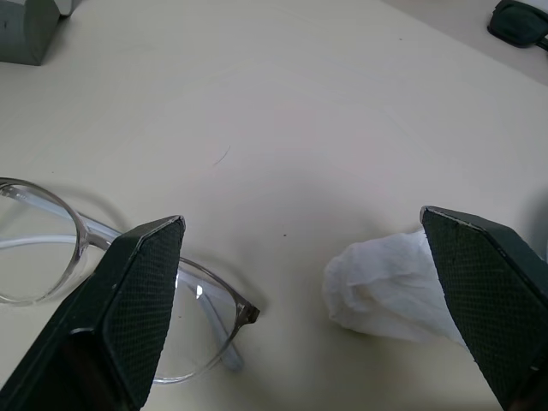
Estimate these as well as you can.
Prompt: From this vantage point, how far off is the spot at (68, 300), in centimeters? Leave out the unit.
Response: 6.1

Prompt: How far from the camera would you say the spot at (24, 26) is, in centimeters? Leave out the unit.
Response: 19.6

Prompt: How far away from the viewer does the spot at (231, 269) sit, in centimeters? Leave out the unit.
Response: 15.3

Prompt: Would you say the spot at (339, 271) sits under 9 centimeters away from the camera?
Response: no

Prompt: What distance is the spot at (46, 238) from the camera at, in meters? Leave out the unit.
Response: 0.146

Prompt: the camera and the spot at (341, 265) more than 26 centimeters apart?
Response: no

